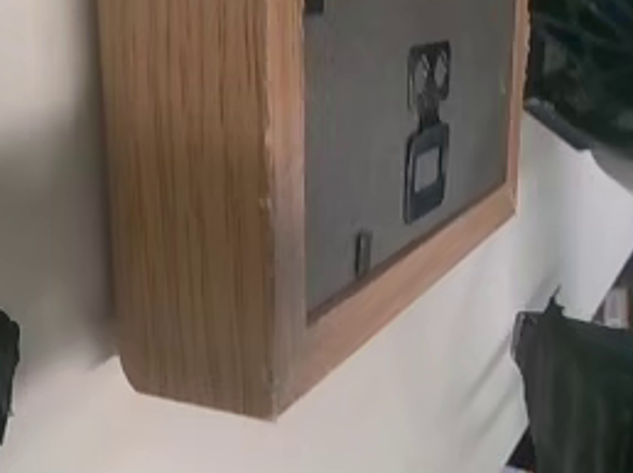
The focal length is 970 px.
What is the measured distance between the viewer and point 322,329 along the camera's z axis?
0.126 meters

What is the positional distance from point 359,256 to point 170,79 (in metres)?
0.042

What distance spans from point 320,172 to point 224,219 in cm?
1.6

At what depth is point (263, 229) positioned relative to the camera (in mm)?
108

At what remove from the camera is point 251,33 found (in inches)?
4.01

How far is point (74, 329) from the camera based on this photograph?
12.4cm

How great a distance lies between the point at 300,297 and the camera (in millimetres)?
117

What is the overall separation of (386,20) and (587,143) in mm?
144

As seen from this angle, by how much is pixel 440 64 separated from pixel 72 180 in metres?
0.069

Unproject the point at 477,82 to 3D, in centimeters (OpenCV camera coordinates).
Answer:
(2.9, -2.8, 18.2)

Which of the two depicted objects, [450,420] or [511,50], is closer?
[511,50]

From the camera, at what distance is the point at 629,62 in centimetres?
24.5

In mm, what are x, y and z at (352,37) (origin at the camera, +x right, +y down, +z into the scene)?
(4, -25, 124)

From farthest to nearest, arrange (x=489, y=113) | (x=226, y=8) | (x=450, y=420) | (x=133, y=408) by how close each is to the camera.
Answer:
(x=450, y=420) > (x=489, y=113) > (x=133, y=408) > (x=226, y=8)

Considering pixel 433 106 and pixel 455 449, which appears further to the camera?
pixel 455 449

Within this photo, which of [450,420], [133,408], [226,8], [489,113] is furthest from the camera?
[450,420]

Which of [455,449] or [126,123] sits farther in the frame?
[455,449]

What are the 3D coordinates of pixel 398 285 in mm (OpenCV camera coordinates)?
(13, 8, 156)

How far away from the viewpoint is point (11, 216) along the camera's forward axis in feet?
0.360

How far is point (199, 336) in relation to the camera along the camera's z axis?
113 millimetres

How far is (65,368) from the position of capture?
123 millimetres

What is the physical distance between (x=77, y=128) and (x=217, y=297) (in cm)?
2.8

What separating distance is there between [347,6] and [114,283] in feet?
0.156
